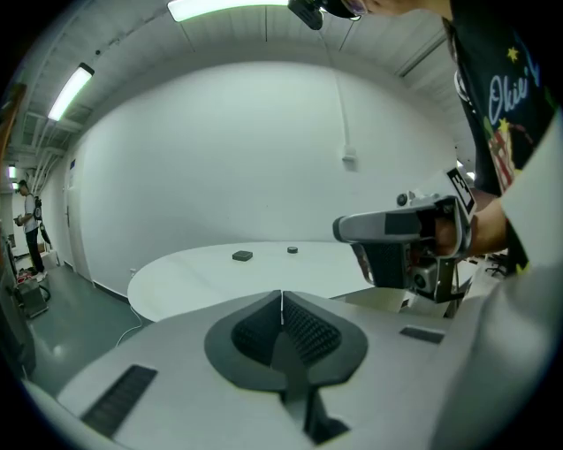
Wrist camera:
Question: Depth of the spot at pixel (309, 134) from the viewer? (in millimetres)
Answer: Around 771 mm.

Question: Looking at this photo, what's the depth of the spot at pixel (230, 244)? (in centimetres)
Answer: Around 75 cm.

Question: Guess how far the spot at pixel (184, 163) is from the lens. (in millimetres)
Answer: Around 746 mm.

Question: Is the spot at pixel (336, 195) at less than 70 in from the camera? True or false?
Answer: True.

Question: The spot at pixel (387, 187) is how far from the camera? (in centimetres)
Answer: Around 84 cm.

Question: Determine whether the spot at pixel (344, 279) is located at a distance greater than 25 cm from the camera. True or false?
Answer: True.

